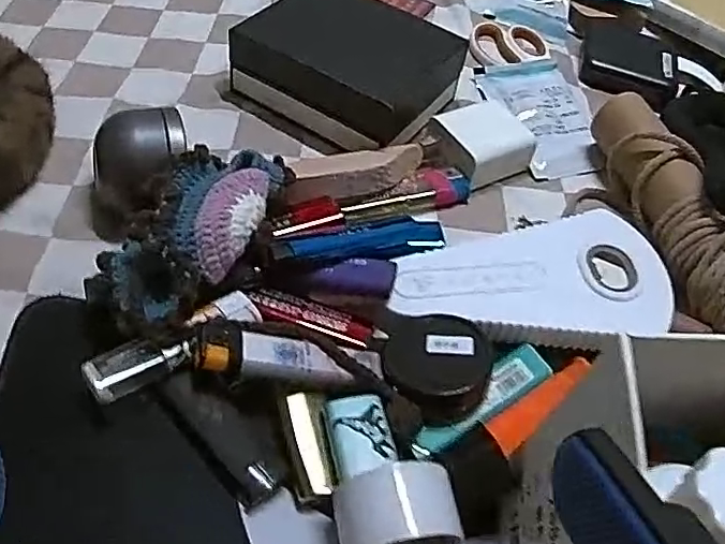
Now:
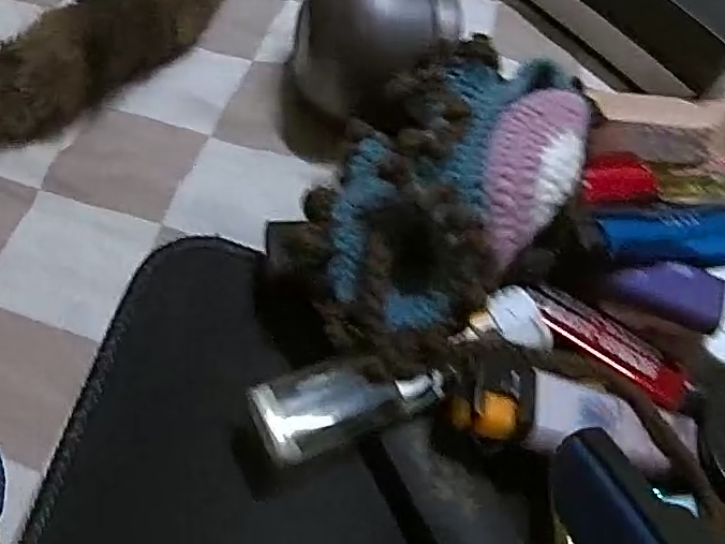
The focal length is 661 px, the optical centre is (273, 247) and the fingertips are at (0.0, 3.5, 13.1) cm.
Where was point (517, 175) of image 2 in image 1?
[214, 224]
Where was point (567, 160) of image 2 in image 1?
[250, 209]
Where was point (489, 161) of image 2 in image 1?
[197, 219]
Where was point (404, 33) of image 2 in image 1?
[150, 153]
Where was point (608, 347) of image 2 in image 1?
[307, 317]
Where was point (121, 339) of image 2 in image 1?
[11, 358]
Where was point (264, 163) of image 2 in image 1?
[83, 247]
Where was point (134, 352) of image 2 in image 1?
[19, 364]
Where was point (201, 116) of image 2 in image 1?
[43, 225]
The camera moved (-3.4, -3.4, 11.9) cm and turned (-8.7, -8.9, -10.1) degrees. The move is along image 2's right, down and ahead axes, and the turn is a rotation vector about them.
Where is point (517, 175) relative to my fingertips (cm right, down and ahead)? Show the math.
Same point in image 1: (214, 224)
Lens distortion: small
Without the rotation = (214, 224) rotated by (8.7, 8.9, 10.1) degrees = (330, 122)
Disparity in x = 330 − 517 = -187 px
Pixels from centre = 330 − 273 = 57 px
Depth = (focal length × move right − pixels from centre × move ahead) / disparity = (661 × (-3.4) − 57 × 11.9) / (-187) = (-2247.4 − 678.3) / (-187) = -2925.7 / (-187) = 15.6 cm
Right of the camera ≈ 6.1 cm
Down from the camera ≈ -1.8 cm
Offset = (right, down, depth) − fingertips = (6.1, -1.8, 15.6) − (0.0, 3.5, 13.1) = (6.1, -5.3, 2.5) cm
If I closed now, would that point be between the fingertips? no
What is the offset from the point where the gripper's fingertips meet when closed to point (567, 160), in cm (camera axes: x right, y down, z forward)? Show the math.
Same point in image 1: (250, 209)
Lens distortion: too large to triangulate
Depth ≈ 15.4 cm
Right of the camera ≈ 7.4 cm
Down from the camera ≈ -2.2 cm
Offset = (right, down, depth) − fingertips = (7.4, -2.2, 15.4) − (0.0, 3.5, 13.1) = (7.4, -5.7, 2.3) cm
If I closed now, would that point be between the fingertips? no
